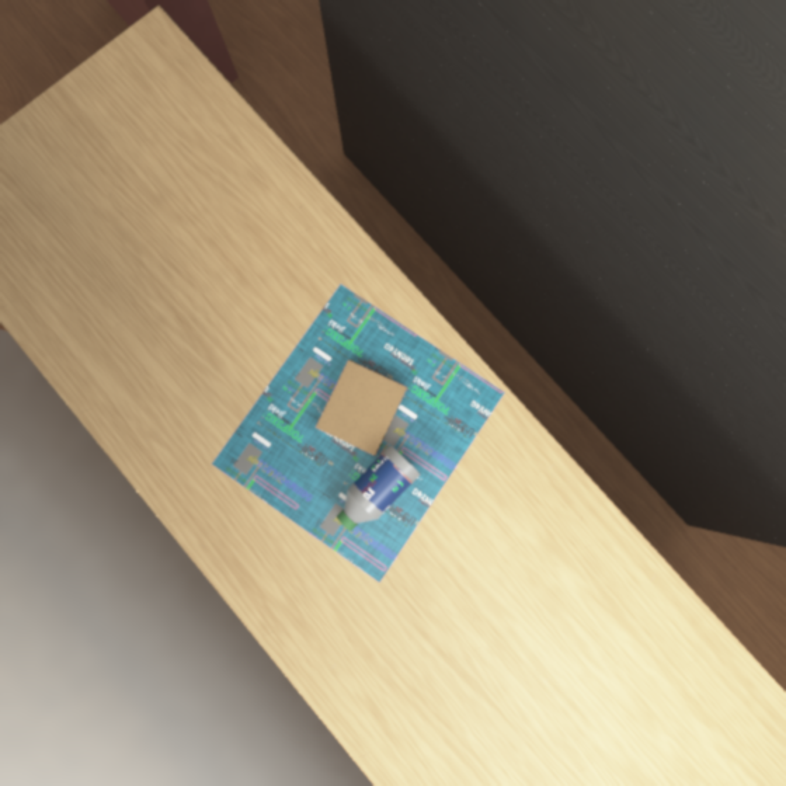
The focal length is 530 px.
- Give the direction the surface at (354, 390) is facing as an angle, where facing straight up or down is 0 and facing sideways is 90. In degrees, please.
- approx. 0 degrees
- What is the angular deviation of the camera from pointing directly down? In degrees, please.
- approx. 7 degrees
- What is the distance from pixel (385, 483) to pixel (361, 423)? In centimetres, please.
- approx. 10 centimeters
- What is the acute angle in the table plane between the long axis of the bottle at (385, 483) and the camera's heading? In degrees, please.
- approx. 44 degrees
